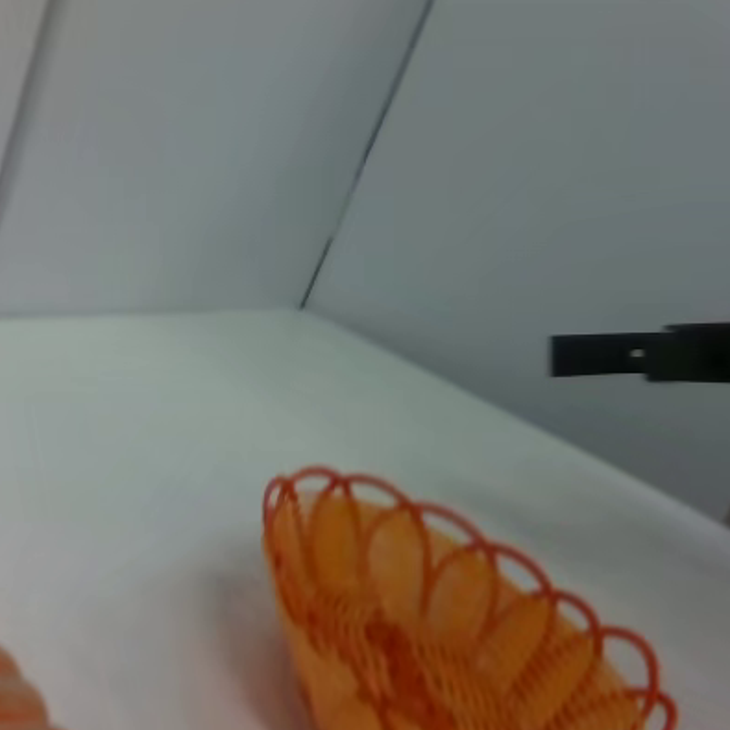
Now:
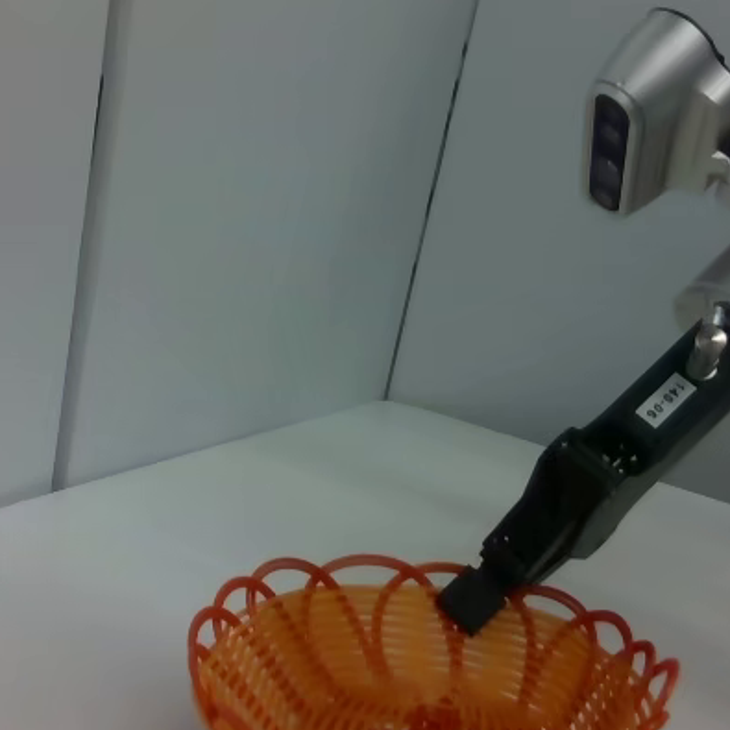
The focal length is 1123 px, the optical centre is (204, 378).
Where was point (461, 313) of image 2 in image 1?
[393, 238]
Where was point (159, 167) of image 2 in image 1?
[128, 12]
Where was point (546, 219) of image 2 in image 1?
[493, 160]
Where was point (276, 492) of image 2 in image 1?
[182, 367]
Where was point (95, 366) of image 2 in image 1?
[26, 203]
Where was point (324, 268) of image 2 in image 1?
[271, 162]
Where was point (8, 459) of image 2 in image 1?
out of view
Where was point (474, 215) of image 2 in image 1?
[425, 143]
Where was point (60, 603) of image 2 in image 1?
out of view
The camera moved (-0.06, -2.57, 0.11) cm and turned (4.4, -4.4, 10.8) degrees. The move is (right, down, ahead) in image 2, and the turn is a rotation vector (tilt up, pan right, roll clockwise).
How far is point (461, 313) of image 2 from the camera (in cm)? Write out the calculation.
Match in image 1: (393, 238)
Lens distortion: small
Without the rotation = (393, 238) rotated by (-4.4, 4.4, -10.8) degrees = (459, 282)
Shift in y = 282 - 313 = -31 px
Pixels from centre = 282 - 378 = -96 px
Depth = (focal length * move down - pixels from centre * move ahead) / shift = (1123 * (-2.57) - (-96) * 0.11) / (-31) = (-2886.11 - (-10.56)) / (-31) = -2875.55 / (-31) = 92.8 cm
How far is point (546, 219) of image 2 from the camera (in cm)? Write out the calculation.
Match in image 1: (493, 160)
Lens distortion: small
Without the rotation = (493, 160) rotated by (-4.4, 4.4, -10.8) degrees = (543, 186)
Shift in y = 186 - 219 = -33 px
Pixels from centre = 186 - 378 = -192 px
Depth = (focal length * move down - pixels from centre * move ahead) / shift = (1123 * (-2.57) - (-192) * 0.11) / (-33) = (-2886.11 - (-21.12)) / (-33) = -2864.99 / (-33) = 86.8 cm
